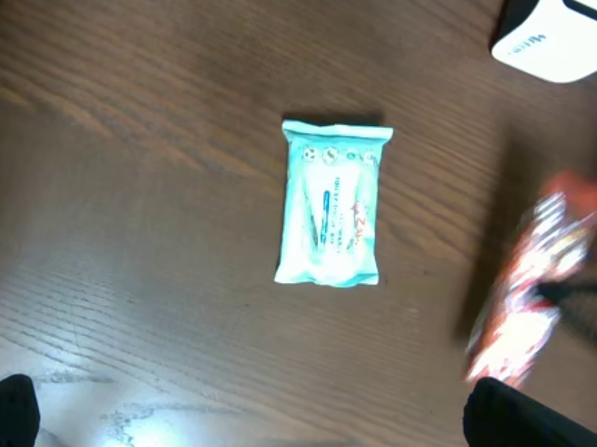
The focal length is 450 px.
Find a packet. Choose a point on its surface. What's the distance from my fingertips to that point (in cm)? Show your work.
Where the fingertips would meet: pixel (243, 401), depth ≈ 9.5 cm
Packet: pixel (326, 256), depth ≈ 36.0 cm
Forward = object depth − fingertip depth = 36.0 − 9.5 = 26.5 cm
Right of the fingertips ≈ 6.4 cm
Down from the fingertips ≈ -2.3 cm
Distance = √(forward² + right² + down²) = √(26.5² + 6.4² + (-2.3)²) = 27.4 cm
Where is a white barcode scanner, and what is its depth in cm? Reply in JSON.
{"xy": [568, 28], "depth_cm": 34.9}
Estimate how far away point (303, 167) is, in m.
0.354
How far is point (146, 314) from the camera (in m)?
0.363
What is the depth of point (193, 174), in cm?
36.2
